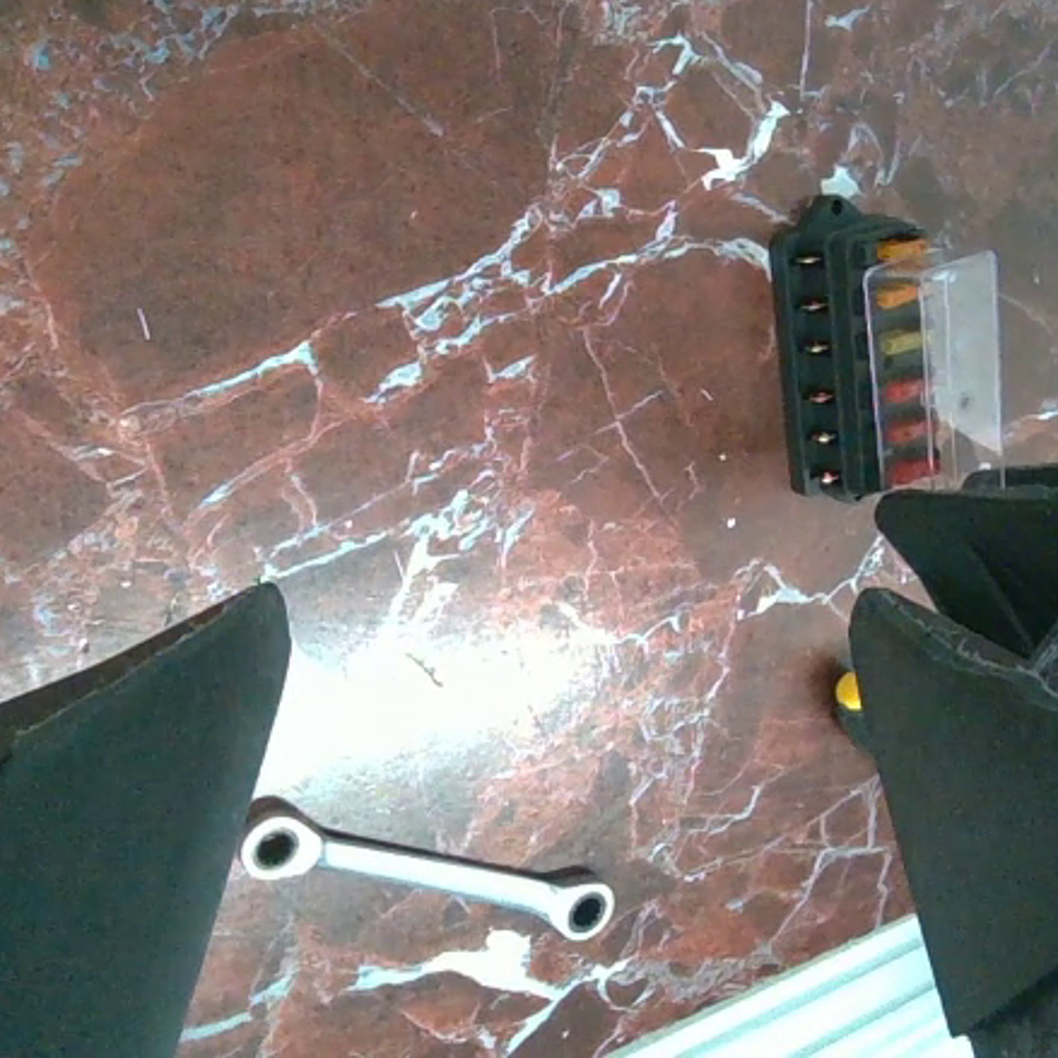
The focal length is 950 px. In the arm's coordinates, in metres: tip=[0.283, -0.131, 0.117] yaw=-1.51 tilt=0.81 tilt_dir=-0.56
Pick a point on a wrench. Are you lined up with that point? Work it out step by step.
Wrench: at (283, 847)
Spot straight below the gripper: (309, 452)
Offset right in the picture ≈ -0.018 m
Offset up in the picture ≈ -0.112 m
Picture right, in the arm's axes = (cos(yaw), sin(yaw)) = (cos(-1.51), sin(-1.51)) = (0.061, -0.998)
Picture up, in the arm's axes = (-sin(yaw), cos(yaw)) = (0.998, 0.061)
Move = offset right · picture right + offset up · picture up = -0.018 · (0.061, -0.998) + (-0.112) · (0.998, 0.061) = (-0.113, 0.011) m
Goal = tip + move = (0.283, -0.131) + (-0.113, 0.011) = (0.170, -0.120) m
Length of the move = √((-0.113)² + 0.011²) = 0.114 m
Lined up (within 0.02 m)? 0.114 ≥ 0.02, so no
